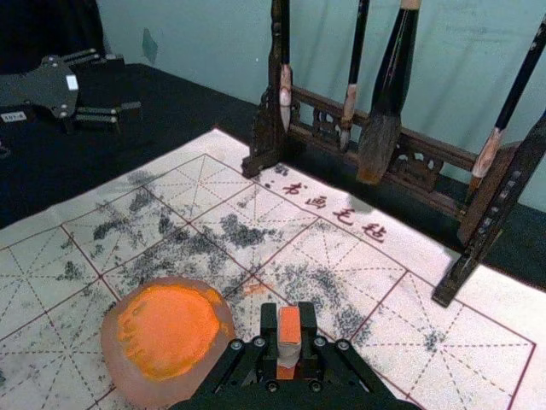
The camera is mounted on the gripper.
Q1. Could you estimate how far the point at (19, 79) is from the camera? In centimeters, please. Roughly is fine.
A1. 31 cm

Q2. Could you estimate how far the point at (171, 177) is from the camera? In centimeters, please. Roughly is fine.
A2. 43 cm

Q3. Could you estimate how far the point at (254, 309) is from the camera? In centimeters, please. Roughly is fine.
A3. 28 cm

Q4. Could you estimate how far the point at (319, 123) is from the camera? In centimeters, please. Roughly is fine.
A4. 36 cm

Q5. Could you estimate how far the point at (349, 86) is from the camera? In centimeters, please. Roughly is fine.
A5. 29 cm

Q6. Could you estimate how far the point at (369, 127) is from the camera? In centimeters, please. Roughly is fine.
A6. 27 cm

